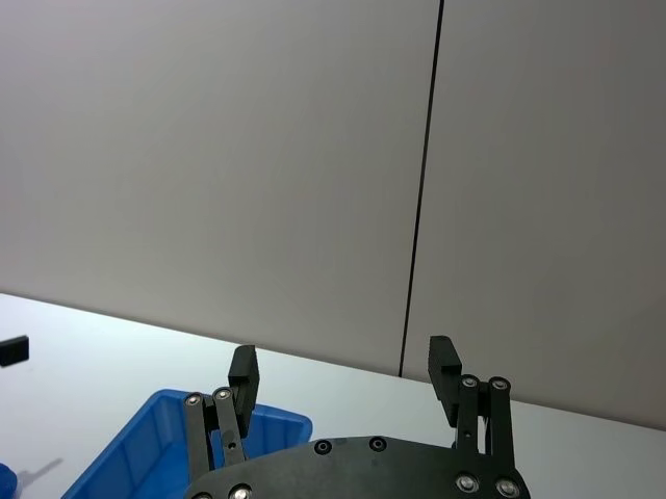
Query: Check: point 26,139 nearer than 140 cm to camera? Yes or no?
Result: Yes.
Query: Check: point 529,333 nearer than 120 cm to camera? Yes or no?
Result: Yes.
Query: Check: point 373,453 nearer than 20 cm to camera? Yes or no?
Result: Yes.
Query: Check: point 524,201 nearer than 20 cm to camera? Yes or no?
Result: No.
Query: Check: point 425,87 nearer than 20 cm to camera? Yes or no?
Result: No.
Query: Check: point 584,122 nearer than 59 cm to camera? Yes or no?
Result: Yes.
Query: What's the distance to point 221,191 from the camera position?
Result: 55.8 cm.
